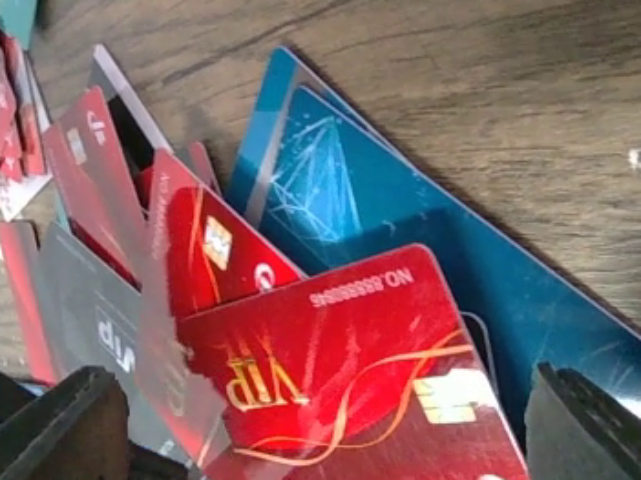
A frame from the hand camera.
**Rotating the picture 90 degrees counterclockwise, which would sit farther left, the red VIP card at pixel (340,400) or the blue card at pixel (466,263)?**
the blue card

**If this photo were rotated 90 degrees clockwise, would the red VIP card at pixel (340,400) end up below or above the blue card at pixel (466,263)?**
above

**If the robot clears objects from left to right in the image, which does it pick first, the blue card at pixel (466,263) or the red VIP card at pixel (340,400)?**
the red VIP card

